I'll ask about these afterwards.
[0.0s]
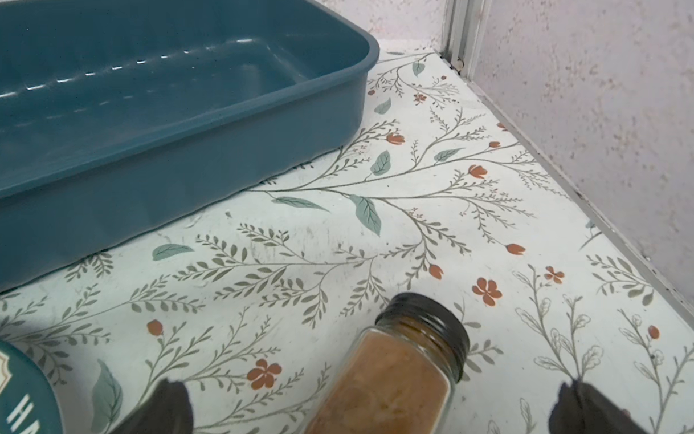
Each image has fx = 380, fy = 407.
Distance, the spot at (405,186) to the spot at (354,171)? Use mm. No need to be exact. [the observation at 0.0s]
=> ~41 millimeters
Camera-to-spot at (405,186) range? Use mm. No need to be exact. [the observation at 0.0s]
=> About 283 millimeters.
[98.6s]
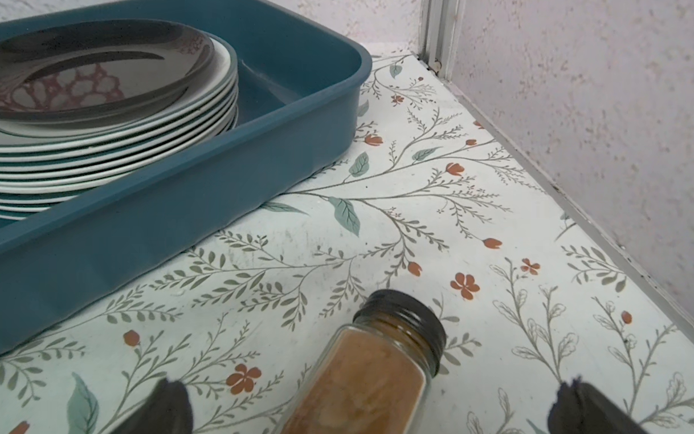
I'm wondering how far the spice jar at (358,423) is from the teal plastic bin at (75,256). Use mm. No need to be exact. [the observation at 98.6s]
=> My estimate is 144 millimeters.
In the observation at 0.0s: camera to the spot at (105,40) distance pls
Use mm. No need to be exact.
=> About 339 millimeters.
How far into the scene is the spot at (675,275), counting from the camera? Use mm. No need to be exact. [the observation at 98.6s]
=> It's about 264 millimeters away.
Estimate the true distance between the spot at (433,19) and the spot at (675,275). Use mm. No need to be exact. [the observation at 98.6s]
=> 367 millimeters
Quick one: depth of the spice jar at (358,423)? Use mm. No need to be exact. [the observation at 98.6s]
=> Estimated at 138 millimeters.
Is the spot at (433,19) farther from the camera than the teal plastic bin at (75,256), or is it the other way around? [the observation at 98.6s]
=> The more distant is the spot at (433,19).
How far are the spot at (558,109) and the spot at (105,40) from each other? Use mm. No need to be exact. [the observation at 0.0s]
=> ~421 millimeters
